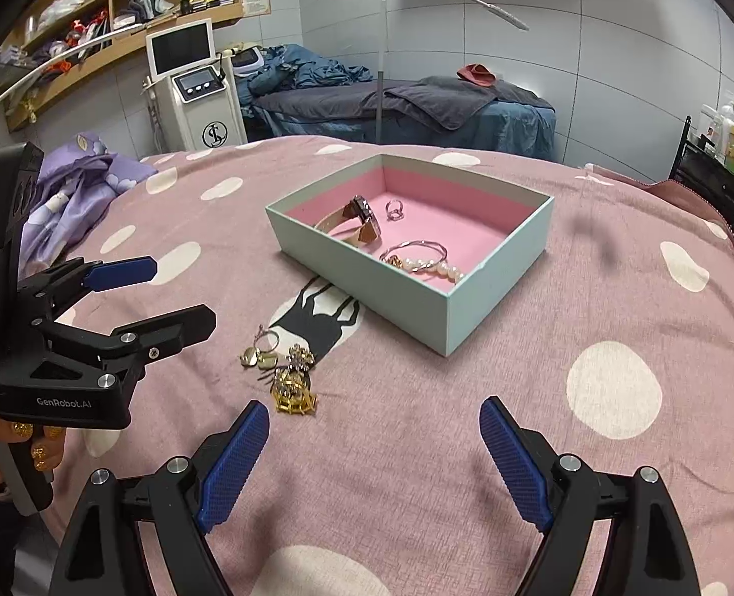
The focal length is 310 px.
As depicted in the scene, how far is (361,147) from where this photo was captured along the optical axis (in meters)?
0.460

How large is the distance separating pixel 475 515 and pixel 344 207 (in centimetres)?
26.3

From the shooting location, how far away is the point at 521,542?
0.288 feet

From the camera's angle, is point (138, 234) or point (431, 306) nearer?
point (431, 306)

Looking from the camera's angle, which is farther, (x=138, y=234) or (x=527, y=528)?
(x=138, y=234)

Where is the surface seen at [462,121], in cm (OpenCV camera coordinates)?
(25.5, -48.6, 71.6)

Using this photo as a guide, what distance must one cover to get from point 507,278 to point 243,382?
0.185 meters

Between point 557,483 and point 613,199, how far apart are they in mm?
363

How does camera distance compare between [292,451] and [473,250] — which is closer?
[292,451]

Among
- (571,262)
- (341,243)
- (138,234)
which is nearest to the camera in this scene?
(341,243)

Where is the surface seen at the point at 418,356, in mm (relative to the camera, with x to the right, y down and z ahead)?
(31, 34, 179)

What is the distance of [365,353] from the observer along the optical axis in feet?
0.612

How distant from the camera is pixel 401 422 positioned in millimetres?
148

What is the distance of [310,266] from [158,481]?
21.2cm

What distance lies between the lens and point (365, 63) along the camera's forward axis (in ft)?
5.463

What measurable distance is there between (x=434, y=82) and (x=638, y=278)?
902 millimetres

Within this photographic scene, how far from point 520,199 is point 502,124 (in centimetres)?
68.4

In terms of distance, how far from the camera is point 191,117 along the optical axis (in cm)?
108.0

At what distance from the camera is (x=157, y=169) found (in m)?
0.583

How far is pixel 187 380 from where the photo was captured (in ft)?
0.597

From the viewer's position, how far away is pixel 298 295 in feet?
0.787

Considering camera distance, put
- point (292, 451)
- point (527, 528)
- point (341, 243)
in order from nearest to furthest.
point (527, 528), point (292, 451), point (341, 243)

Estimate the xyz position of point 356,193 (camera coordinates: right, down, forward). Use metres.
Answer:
(-0.011, -0.114, 0.325)
